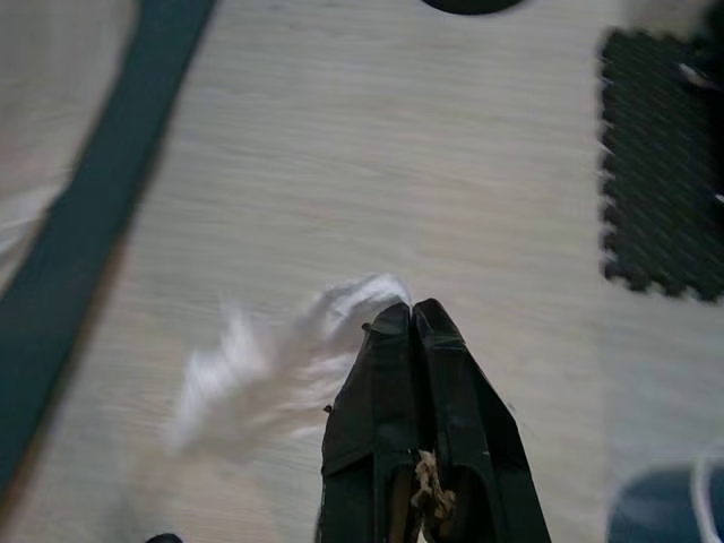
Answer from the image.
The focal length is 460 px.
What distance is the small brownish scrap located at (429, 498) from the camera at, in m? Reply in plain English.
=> The z-distance from the camera to the small brownish scrap located at (429, 498) is 0.062 m.
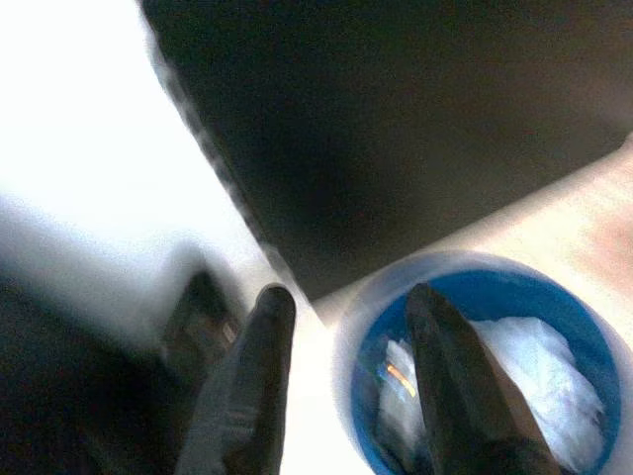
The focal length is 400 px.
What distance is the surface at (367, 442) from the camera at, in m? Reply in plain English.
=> The z-distance from the camera to the surface at (367, 442) is 0.445 m.
